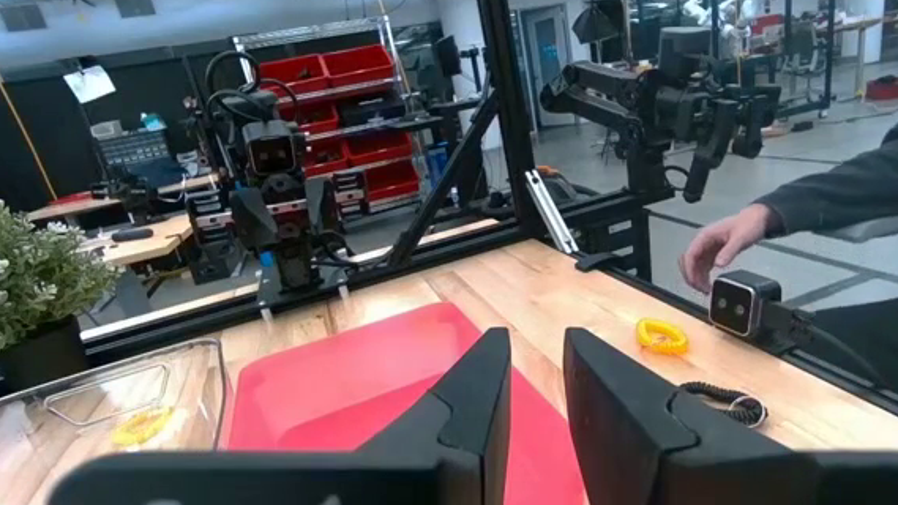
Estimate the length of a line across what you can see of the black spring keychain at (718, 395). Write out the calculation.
True size ≈ 5.8 cm
Endpoints: (690, 382), (765, 419)
Apparent size = √((765 - 690)² + (419 - 382)²) = 84 px
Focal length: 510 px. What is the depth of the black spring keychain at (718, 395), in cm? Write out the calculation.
Depth = focal length × true size / apparent size = 510 × 5.8 / 84 = 35.2 cm
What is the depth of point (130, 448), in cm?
46.3
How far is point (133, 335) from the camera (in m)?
0.70
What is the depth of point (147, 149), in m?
3.61
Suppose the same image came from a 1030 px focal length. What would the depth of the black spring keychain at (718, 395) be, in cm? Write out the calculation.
Depth = focal length × true size / apparent size = 1030 × 5.8 / 84 = 71.1 cm
